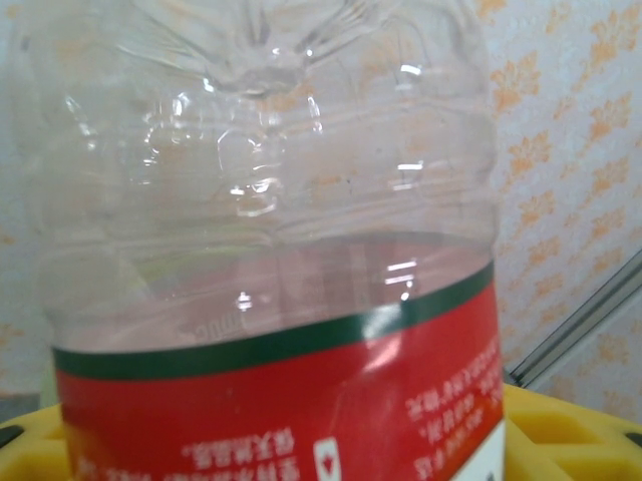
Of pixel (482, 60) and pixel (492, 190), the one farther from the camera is pixel (492, 190).
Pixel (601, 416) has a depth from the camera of 69 mm.
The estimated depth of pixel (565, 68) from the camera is 364 mm.
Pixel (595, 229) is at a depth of 546 mm.
